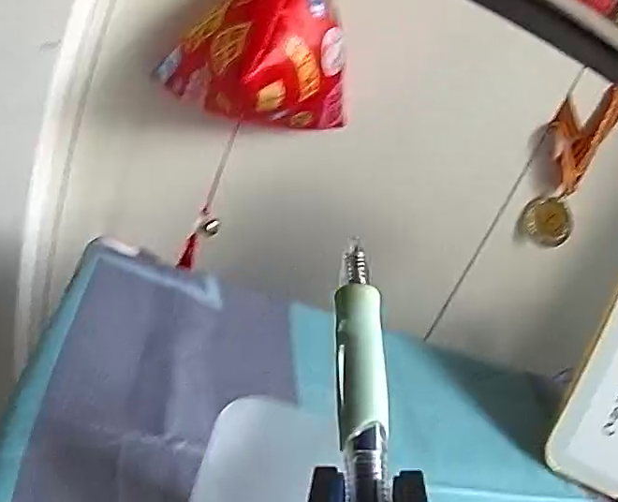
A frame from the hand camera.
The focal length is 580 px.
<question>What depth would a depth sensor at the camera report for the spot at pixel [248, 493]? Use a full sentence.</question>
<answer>Seen from the camera, the spot at pixel [248, 493] lies at a depth of 192 millimeters.</answer>
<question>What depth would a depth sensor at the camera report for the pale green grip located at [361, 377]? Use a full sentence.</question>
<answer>Seen from the camera, the pale green grip located at [361, 377] lies at a depth of 131 millimeters.</answer>
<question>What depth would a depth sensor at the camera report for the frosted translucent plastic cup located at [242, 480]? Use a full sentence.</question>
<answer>Seen from the camera, the frosted translucent plastic cup located at [242, 480] lies at a depth of 196 millimeters.</answer>
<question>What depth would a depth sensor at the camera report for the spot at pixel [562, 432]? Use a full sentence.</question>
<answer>Seen from the camera, the spot at pixel [562, 432] lies at a depth of 416 millimeters.</answer>
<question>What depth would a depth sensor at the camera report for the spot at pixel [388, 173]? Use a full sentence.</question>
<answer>Seen from the camera, the spot at pixel [388, 173] lies at a depth of 666 millimeters.</answer>
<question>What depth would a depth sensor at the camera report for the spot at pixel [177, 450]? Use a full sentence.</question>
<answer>Seen from the camera, the spot at pixel [177, 450] lies at a depth of 309 millimeters.</answer>
